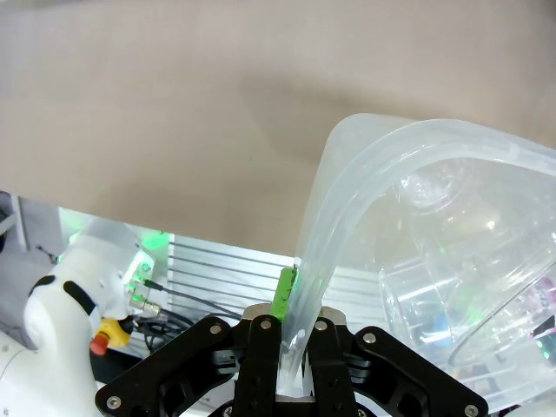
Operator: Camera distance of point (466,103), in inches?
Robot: It's about 11.7 in away.
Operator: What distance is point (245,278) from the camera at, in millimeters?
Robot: About 582 mm.
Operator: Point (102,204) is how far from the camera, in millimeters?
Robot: It's roughly 360 mm from the lens.
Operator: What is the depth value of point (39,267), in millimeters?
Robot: I'd estimate 1469 mm.
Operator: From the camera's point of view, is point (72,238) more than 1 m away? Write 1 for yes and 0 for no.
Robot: 0
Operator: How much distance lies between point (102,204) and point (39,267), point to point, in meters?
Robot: Looks like 1.658 m.
